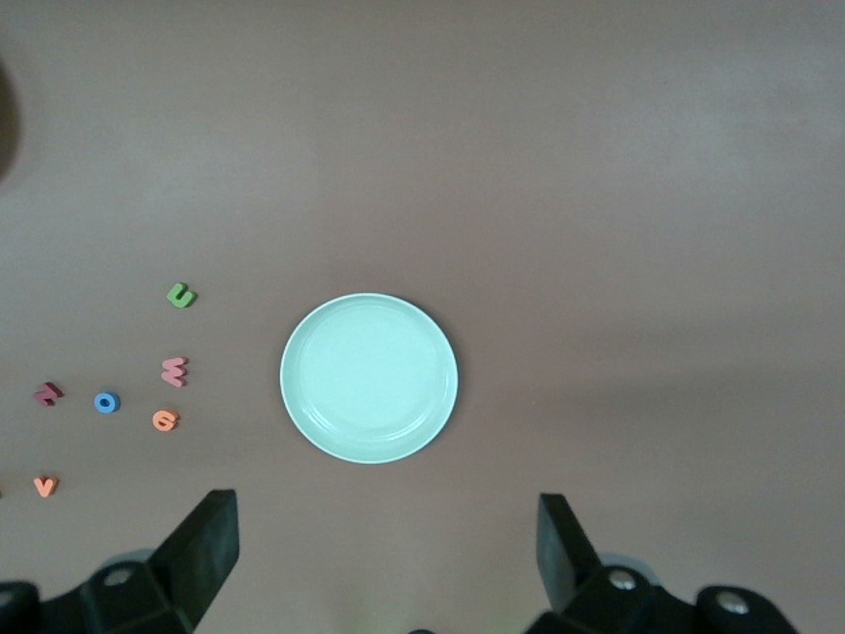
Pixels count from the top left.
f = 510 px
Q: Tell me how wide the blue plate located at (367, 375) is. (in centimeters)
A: 19.9cm
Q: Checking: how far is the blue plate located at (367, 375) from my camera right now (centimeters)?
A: 59.3cm
